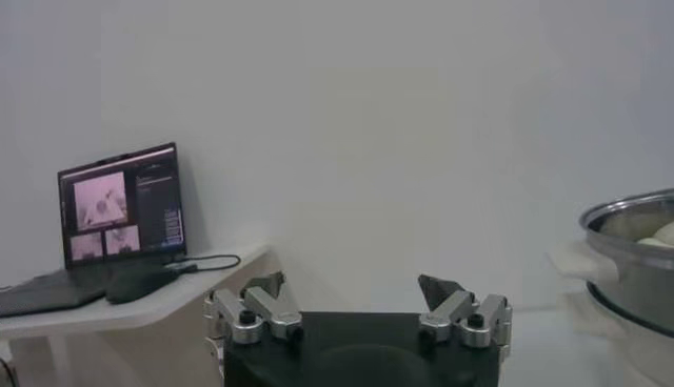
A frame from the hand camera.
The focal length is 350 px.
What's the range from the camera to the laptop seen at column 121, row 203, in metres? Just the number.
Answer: 0.815
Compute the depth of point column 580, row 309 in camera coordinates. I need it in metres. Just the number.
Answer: 0.363
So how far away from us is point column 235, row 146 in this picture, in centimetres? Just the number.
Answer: 76.8
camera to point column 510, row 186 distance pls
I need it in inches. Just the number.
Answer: 25.0
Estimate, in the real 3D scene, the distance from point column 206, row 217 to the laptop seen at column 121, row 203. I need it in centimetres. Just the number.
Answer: 21.3
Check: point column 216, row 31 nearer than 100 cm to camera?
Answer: Yep.
